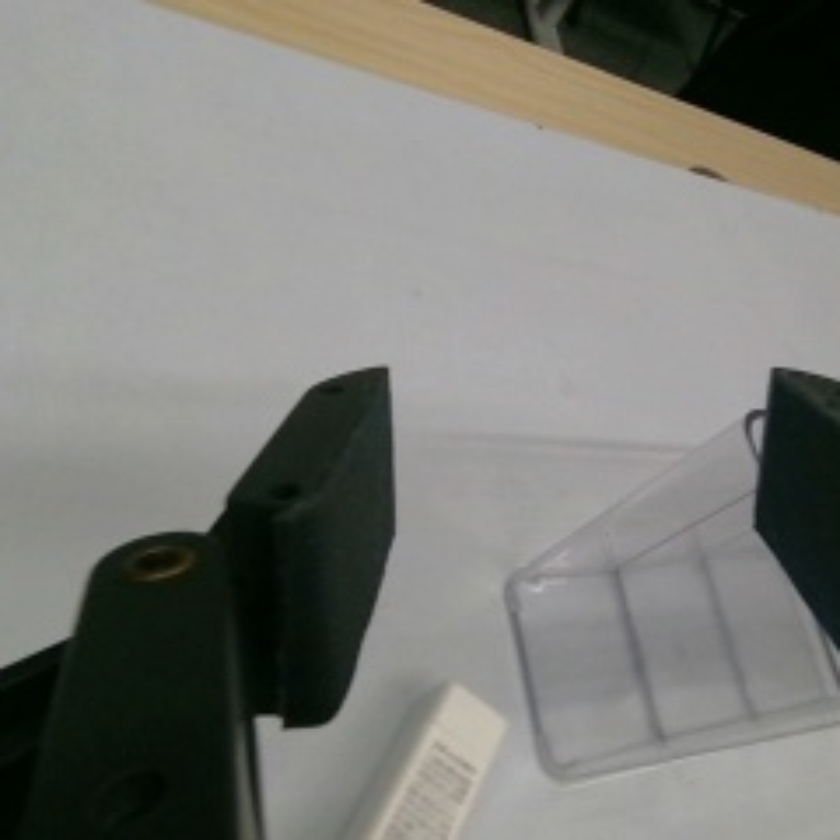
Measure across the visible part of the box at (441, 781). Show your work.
Physical size: about 2.0 cm
Edge pixels: (394, 753), (472, 800)
Apparent size = sqrt((472 - 394)^2 + (800 - 753)^2) = 91 px
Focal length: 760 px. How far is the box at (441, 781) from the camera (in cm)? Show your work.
Distance from the camera = focal length * physical size / apparent size = 760 * 2.0 / 91 = 16.7 cm
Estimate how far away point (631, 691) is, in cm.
22.9
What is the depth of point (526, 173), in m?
0.33
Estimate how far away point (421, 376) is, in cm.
24.7
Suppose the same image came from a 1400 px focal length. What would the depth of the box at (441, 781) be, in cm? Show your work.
Distance from the camera = focal length * physical size / apparent size = 1400 * 2.0 / 91 = 30.8 cm
